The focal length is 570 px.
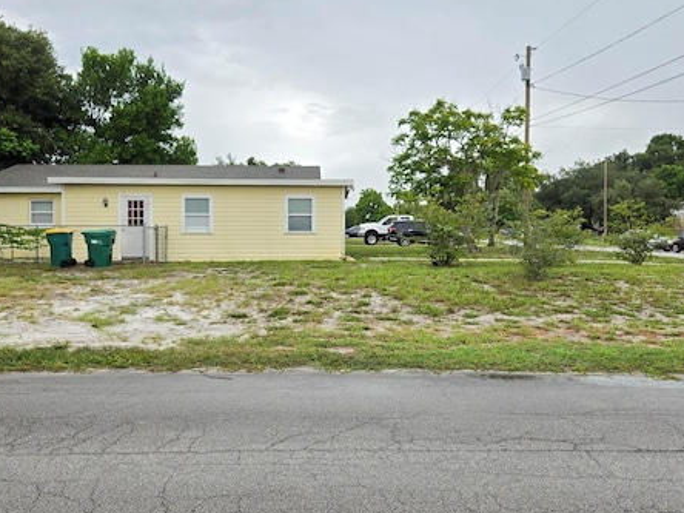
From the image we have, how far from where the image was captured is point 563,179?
216 ft

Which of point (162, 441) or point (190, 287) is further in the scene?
point (190, 287)

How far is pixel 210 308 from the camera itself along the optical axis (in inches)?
376

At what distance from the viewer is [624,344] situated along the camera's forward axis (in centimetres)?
727

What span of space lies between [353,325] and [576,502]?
543 centimetres

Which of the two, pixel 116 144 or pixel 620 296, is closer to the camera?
pixel 620 296

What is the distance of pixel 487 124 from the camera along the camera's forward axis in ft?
76.3

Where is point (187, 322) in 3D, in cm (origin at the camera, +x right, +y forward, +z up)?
(-231, 845, -98)

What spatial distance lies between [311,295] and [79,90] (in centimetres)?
3011

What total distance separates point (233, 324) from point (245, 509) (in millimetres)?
5679

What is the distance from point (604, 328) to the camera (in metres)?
8.28

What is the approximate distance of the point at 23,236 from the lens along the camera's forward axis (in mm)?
18378

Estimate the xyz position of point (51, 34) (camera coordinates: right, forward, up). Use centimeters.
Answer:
(-1701, 3249, 1299)

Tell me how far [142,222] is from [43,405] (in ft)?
49.3

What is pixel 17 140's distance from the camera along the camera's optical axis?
28.5 meters

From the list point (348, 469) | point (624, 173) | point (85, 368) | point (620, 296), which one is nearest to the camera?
point (348, 469)

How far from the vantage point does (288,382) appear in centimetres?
532

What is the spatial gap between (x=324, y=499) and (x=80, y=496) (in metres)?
1.26

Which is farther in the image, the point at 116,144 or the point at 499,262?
the point at 116,144

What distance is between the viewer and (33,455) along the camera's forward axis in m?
3.51

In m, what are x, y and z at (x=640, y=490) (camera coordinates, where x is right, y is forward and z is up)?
(1.59, 3.13, -1.25)

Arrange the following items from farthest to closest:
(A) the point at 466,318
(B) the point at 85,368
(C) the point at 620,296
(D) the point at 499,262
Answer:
(D) the point at 499,262
(C) the point at 620,296
(A) the point at 466,318
(B) the point at 85,368

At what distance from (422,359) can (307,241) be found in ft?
44.1
